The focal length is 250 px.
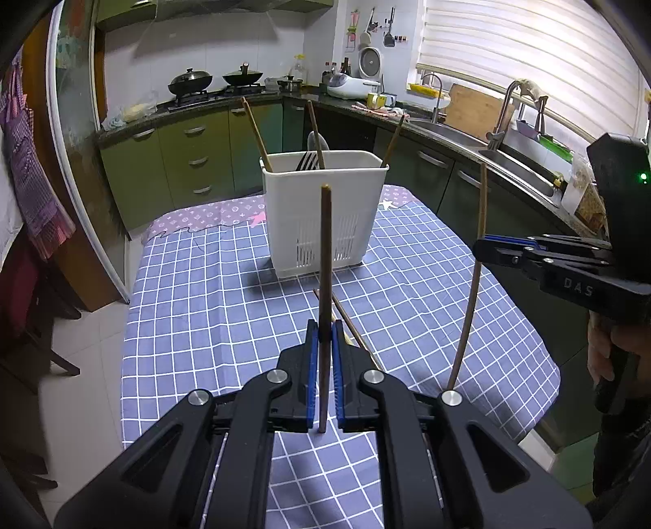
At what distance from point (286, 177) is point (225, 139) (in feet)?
5.011

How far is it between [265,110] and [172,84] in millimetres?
707

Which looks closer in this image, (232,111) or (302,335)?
(302,335)

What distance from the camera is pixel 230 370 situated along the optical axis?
0.801ft

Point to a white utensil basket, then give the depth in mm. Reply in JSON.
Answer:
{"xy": [293, 210], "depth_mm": 270}

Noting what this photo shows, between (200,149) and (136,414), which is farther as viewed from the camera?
(200,149)

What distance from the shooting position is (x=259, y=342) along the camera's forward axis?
27.3cm

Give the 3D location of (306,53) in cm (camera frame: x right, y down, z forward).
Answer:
(-14.8, -189.4, 162.6)

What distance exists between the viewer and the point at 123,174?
1.106 metres

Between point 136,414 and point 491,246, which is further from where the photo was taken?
point 136,414

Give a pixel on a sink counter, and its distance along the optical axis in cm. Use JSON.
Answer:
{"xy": [509, 150], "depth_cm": 91.6}

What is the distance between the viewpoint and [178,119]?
1135mm

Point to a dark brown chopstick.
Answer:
(326, 260)

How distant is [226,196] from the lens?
1729 millimetres

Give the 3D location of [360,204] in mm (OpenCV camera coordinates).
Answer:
(45, -75, 292)

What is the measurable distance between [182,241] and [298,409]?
412 millimetres

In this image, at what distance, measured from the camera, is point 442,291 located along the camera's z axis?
0.351 meters

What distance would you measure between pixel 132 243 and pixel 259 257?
64.11 inches

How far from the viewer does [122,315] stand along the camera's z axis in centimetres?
100.4

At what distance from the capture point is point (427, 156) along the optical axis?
2.675 feet

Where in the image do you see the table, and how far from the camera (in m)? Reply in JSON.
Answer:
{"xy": [195, 309], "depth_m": 0.295}
